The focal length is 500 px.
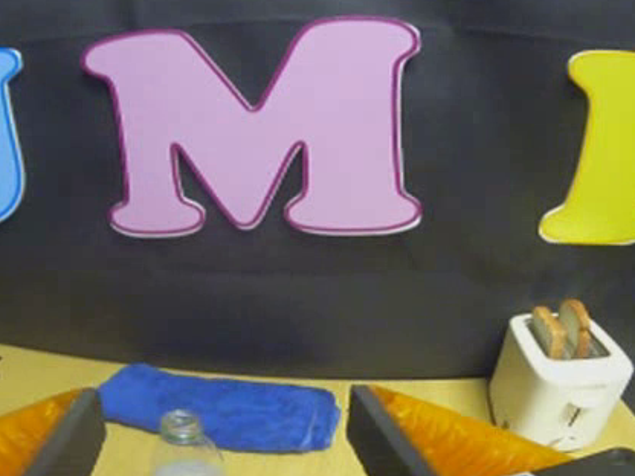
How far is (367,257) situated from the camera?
75.9 centimetres

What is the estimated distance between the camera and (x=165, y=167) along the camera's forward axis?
0.701 meters

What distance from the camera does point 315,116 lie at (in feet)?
2.199

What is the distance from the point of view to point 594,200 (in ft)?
2.351

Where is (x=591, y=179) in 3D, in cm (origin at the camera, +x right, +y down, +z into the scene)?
(43.7, -10.6, 70.4)

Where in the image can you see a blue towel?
(220, 412)

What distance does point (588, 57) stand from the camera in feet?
2.067

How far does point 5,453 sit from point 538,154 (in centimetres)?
75.2

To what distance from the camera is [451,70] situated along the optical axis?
649 mm

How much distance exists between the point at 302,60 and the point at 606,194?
522 millimetres

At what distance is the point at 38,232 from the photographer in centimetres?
74.6

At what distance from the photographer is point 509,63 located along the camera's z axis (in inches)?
25.28

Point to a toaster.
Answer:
[560,385]

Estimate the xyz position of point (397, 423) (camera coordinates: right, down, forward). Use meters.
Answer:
(0.024, 0.055, 0.126)

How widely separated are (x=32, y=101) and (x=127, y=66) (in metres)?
0.177

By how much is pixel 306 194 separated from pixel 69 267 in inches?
16.54
